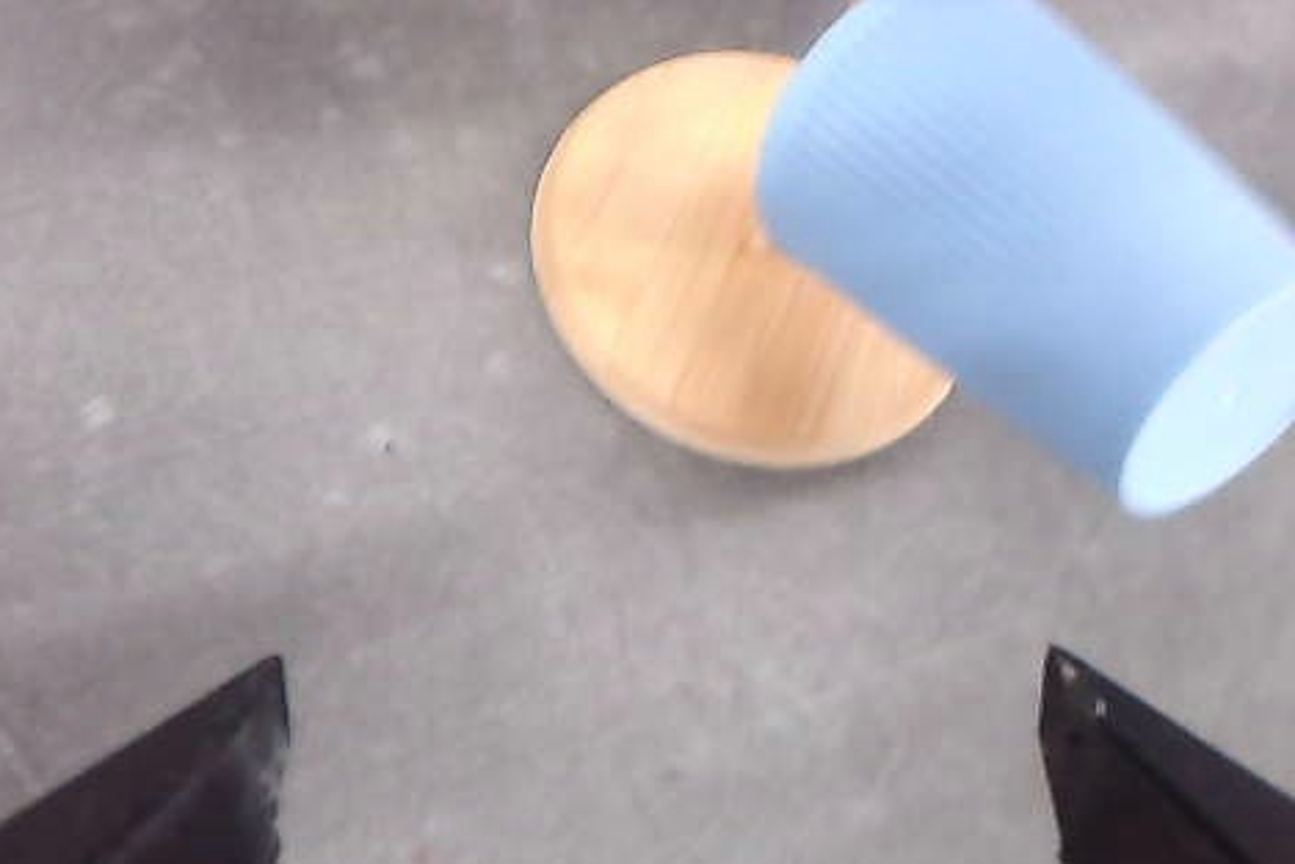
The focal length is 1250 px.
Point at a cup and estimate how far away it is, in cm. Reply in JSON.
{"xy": [967, 172], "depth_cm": 23.7}
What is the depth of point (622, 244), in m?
0.401
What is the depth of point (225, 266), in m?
0.383
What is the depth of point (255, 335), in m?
0.376
